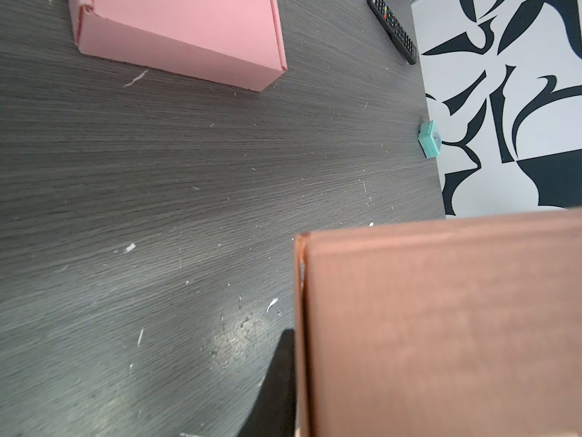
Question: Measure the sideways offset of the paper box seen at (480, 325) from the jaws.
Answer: Right 3.9 cm

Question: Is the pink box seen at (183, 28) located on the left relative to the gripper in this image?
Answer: Yes

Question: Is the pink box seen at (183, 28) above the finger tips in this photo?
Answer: Yes

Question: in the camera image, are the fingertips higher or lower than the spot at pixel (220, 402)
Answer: Higher

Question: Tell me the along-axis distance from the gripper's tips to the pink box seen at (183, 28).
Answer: 14.8 cm

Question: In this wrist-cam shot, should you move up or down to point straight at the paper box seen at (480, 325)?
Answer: Up

